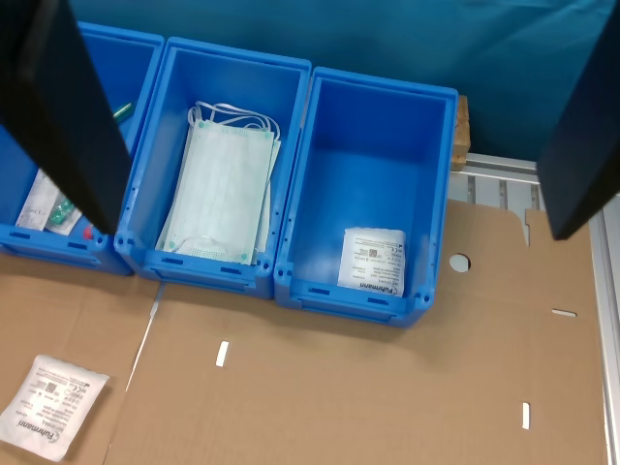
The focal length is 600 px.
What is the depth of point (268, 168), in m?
0.696
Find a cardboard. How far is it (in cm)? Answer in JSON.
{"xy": [311, 387], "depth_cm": 60.6}
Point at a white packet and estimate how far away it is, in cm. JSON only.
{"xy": [44, 417], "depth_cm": 54.9}
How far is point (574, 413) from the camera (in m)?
0.610
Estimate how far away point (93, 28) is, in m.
0.618
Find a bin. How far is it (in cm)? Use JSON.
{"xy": [373, 162], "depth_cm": 72.9}
